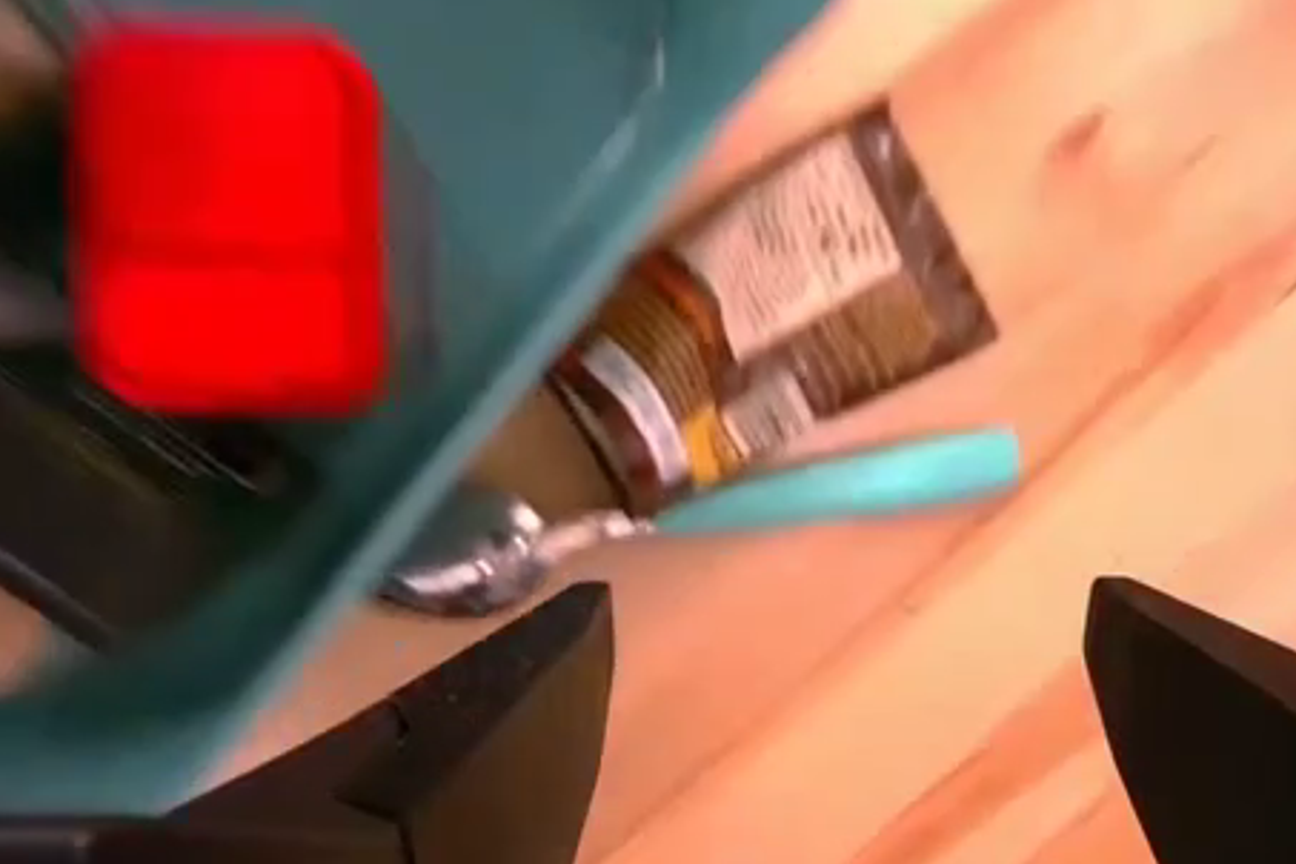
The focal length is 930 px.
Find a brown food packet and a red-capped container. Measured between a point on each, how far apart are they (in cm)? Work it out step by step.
Brown food packet: at (776, 304), depth ≈ 25.3 cm
Red-capped container: at (230, 213), depth ≈ 15.6 cm
Gap across the image ≈ 9.4 cm
Depth gap = 25.3 - 15.6 = 9.7 cm
Total distance = sqrt(gap across the image^2 + depth gap^2) = sqrt(9.4^2 + 9.7^2) = 13.5 cm
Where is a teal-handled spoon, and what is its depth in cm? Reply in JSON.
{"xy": [791, 482], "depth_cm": 26.0}
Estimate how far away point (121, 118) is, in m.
0.153
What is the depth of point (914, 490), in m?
0.267
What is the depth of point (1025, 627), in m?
0.291
